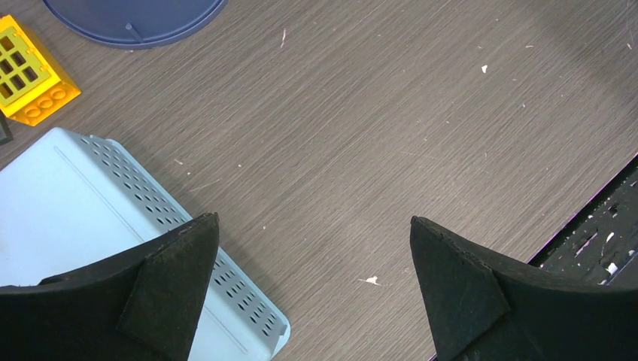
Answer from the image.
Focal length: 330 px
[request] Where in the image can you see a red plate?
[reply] I don't see the red plate anywhere in the frame.
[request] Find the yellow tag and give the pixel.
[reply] I can't tell, because I don't see any yellow tag.
